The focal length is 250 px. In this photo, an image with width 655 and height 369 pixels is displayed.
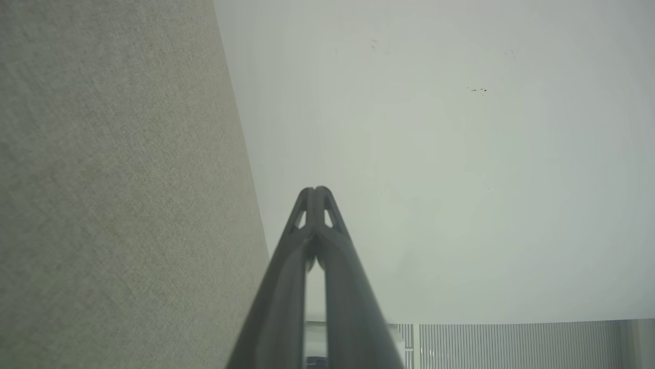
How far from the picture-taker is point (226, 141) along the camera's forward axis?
31.7 centimetres

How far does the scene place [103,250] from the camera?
150 mm

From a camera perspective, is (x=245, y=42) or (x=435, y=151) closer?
(x=245, y=42)

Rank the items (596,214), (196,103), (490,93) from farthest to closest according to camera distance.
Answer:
(596,214) > (490,93) > (196,103)

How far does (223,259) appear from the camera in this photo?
0.308 m

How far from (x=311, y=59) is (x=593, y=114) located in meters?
0.711

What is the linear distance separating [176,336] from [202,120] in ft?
0.690

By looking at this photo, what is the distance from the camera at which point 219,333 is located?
301 millimetres

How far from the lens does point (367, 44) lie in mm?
526

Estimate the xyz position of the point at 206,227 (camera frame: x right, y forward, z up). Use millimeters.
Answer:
(-130, 270, -56)

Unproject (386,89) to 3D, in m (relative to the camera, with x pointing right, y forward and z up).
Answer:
(0.140, 0.579, 0.201)

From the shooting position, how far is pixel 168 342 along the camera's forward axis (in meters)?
0.211

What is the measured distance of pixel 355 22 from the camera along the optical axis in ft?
1.651

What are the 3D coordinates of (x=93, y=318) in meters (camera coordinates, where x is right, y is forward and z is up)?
(-0.144, 0.145, -0.088)

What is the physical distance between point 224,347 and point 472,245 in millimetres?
807

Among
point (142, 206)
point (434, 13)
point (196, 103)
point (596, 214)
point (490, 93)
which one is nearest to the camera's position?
point (142, 206)

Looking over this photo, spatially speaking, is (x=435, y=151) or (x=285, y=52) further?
(x=435, y=151)

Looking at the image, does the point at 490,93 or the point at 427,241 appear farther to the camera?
the point at 427,241

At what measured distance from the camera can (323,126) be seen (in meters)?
0.636

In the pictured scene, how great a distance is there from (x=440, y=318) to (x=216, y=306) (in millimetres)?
1074

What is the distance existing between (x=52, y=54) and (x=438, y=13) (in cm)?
58.3

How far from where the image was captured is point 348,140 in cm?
65.7

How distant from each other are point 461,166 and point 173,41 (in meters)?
0.708
